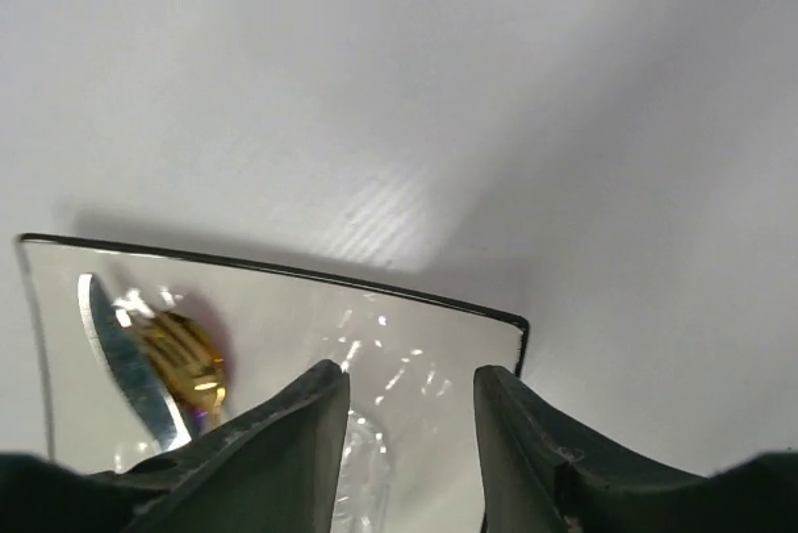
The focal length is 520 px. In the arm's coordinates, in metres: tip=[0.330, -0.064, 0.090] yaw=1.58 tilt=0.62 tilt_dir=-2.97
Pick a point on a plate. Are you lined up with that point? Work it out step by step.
Plate: pixel (410, 348)
Going straight down, the gripper lands at: (431, 309)
Gap right in the picture: about -0.009 m
Gap up in the picture: about -0.018 m
Picture right, in the arm's axes = (cos(yaw), sin(yaw)) = (cos(1.58), sin(1.58)) = (-0.009, 1.000)
Picture up, in the arm's axes = (-sin(yaw), cos(yaw)) = (-1.000, -0.009)
Move = gap right * picture right + gap up * picture up = -0.009 * (-0.009, 1.000) + (-0.018) * (-1.000, -0.009) = (0.018, -0.009) m
Goal = tip + move = (0.330, -0.064) + (0.018, -0.009) = (0.348, -0.073) m
Distance to move = sqrt(0.018^2 + (-0.009)^2) = 0.02012 m
Lined up (within 0.02 m)? 0.02012 >= 0.02, so no
